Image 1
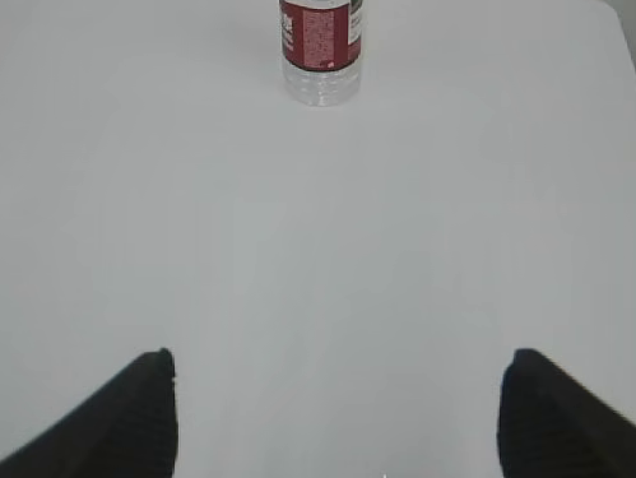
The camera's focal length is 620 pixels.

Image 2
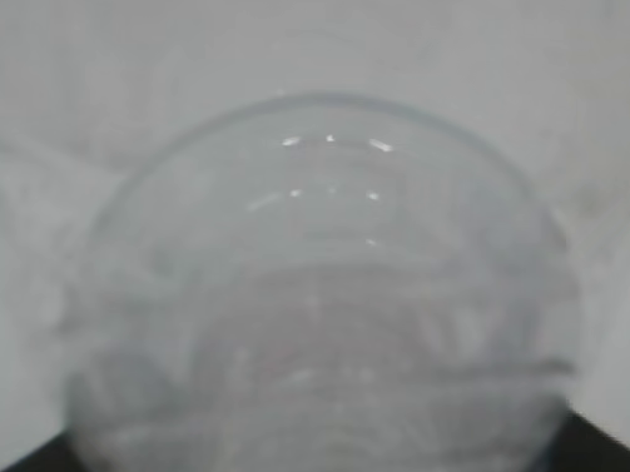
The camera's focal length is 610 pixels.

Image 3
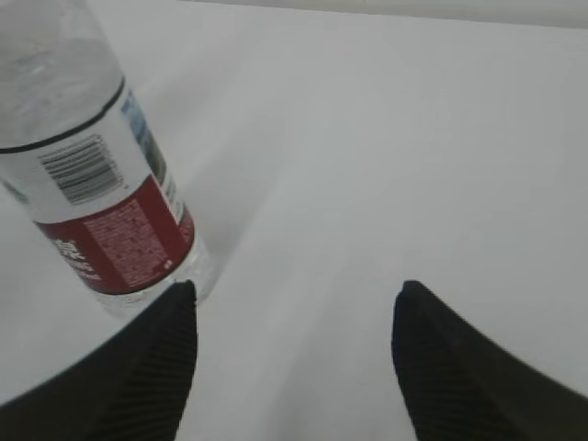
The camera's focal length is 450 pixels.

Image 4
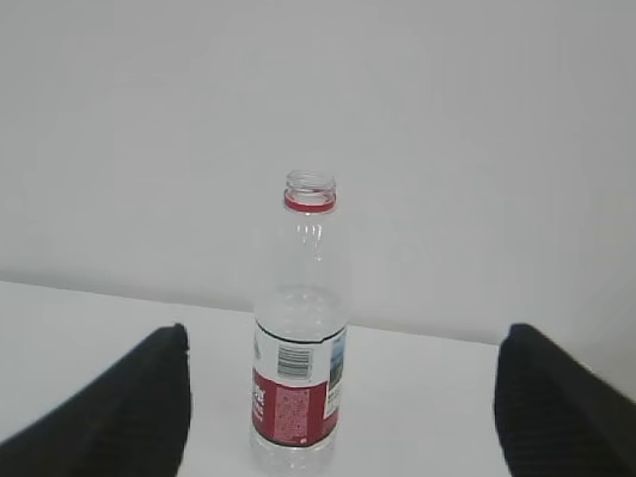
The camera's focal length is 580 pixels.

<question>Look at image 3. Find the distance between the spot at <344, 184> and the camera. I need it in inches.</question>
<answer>11.9</answer>
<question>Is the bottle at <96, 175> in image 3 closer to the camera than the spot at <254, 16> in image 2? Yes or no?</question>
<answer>Yes</answer>
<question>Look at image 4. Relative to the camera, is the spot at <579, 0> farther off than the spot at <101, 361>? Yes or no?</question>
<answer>No</answer>
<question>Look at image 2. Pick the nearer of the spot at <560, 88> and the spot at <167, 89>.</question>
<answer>spot at <560, 88></answer>
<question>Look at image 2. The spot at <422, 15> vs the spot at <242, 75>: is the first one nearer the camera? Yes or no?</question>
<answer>Yes</answer>
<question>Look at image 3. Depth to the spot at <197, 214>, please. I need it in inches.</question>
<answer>11.9</answer>
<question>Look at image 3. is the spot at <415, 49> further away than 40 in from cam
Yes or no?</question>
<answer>No</answer>
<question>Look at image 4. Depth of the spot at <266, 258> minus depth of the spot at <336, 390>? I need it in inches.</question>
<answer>7.5</answer>
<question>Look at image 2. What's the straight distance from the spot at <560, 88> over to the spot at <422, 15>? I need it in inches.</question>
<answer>2.7</answer>
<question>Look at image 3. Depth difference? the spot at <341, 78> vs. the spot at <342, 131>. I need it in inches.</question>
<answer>2.1</answer>
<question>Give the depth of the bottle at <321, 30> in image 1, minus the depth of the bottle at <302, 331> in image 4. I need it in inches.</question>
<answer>3.4</answer>
